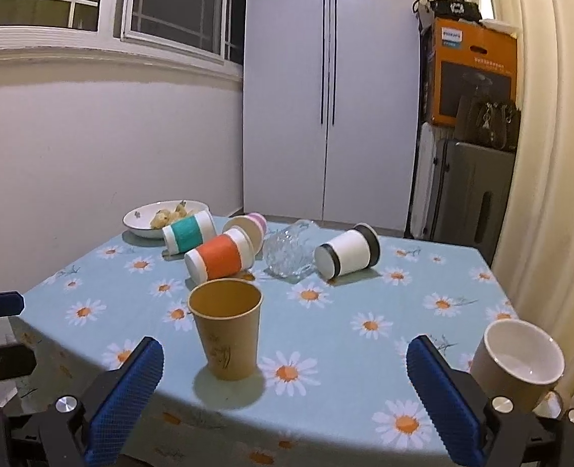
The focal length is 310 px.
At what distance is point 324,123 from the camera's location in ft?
5.41

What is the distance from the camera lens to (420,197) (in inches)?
60.49

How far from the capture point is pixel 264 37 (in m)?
1.55

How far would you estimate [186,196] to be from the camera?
1375 mm

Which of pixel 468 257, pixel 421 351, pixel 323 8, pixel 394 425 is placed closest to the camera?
pixel 421 351

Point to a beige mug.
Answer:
(516, 368)

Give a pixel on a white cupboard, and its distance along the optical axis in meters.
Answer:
(327, 72), 1.541 meters

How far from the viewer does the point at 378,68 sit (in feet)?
4.79

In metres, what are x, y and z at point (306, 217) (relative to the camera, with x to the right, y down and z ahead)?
(0.120, -0.098, 1.876)

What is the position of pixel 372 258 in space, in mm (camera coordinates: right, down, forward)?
(138, 40, 487)

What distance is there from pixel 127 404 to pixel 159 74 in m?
1.24

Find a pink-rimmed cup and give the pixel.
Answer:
[247, 229]

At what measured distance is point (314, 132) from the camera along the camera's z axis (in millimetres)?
1676

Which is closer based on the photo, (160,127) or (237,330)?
(237,330)

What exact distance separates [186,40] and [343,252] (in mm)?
1301

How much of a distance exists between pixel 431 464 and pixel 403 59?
173.7cm

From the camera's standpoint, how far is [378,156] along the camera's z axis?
64.11 inches

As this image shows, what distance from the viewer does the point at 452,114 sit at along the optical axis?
1209mm

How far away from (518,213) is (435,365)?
127.7 cm

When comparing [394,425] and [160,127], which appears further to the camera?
[160,127]
